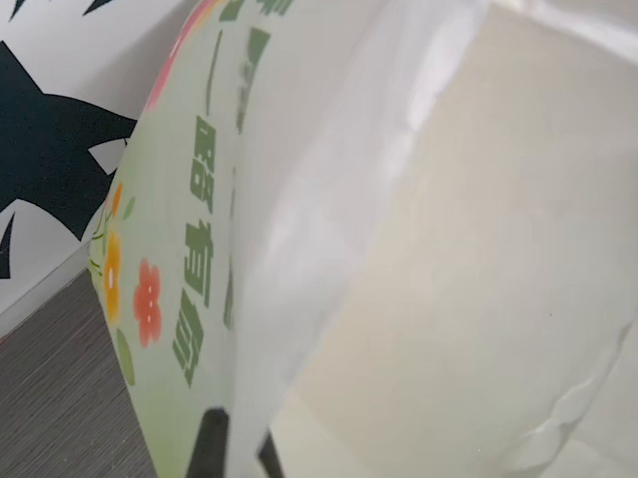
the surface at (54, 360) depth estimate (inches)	13
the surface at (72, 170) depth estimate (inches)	13
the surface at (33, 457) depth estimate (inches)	12
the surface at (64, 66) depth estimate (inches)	11
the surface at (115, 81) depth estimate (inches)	13
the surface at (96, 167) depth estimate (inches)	14
